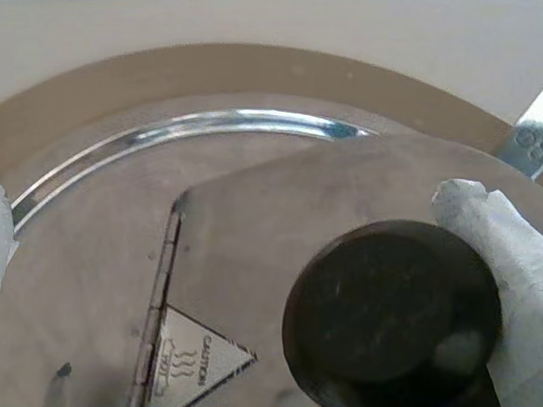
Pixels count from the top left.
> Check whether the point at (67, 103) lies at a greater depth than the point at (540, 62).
no
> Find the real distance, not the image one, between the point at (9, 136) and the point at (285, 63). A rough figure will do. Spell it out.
one hundred nineteen millimetres
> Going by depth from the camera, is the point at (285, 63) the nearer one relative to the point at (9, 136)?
no
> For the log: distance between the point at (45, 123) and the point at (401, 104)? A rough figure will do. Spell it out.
one hundred forty-five millimetres
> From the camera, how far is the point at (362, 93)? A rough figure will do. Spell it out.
two hundred thirty-nine millimetres
